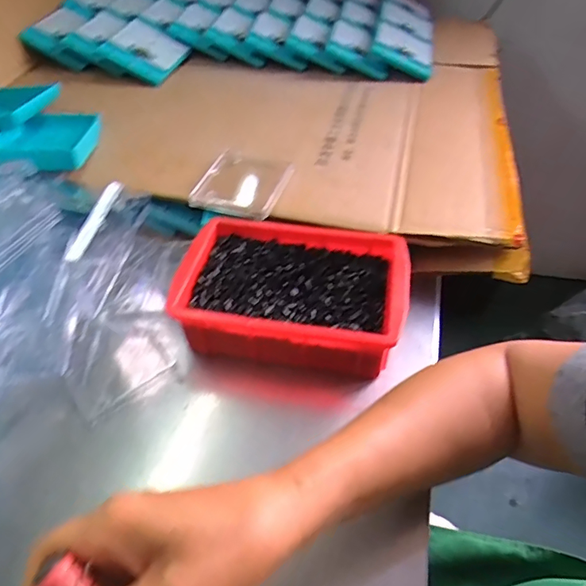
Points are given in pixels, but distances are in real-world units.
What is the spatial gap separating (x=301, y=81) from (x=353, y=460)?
0.572m

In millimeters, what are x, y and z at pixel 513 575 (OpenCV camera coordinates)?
(210, 269, 444)

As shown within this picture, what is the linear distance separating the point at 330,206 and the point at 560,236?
1082mm

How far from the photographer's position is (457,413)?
0.292m

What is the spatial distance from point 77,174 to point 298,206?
0.829 feet

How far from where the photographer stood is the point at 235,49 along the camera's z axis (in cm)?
72.2

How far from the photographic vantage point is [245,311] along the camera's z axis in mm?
422

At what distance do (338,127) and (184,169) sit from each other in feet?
0.695

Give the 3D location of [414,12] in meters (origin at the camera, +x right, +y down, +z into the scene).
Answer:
(0.218, -0.501, 0.833)

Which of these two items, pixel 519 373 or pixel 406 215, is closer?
pixel 519 373

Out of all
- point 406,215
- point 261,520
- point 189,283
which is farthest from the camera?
point 406,215

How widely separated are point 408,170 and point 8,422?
0.475 meters

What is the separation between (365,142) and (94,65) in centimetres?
42.6

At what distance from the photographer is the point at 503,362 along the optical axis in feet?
1.049

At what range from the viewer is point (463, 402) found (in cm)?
29.8

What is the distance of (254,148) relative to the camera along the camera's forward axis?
55.1 centimetres

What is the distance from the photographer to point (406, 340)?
444 mm

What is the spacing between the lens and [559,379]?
0.279m

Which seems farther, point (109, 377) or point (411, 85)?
point (411, 85)

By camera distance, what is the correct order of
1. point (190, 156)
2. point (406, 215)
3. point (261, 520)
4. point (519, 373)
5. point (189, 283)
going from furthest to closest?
point (190, 156), point (406, 215), point (189, 283), point (519, 373), point (261, 520)

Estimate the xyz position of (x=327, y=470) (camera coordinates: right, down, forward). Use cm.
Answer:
(1.8, 9.2, 24.1)

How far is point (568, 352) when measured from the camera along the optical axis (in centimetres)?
31.4
